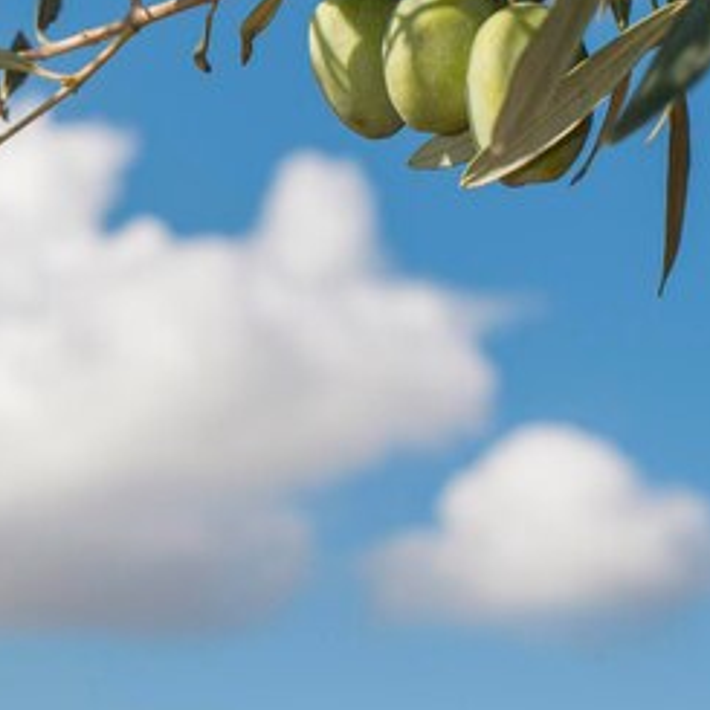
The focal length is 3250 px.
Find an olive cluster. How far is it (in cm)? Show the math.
Position in the image: (430, 59)
Opposite edges: (311, 18), (589, 117)
Size in pixels = √((589 − 311)² + (117 − 18)²) = 295 px
True size ≈ 4.4 cm
Depth = focal length × true size / size in pixels = 3250 × 4.4 / 295 = 48.5 cm
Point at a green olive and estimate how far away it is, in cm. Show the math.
Position in the image: (497, 88)
Opposite edges: (491, 18), (540, 181)
Size in pixels = √((540 − 491)² + (181 − 18)²) = 170 px
True size ≈ 2.4 cm
Depth = focal length × true size / size in pixels = 3250 × 2.4 / 170 = 45.9 cm
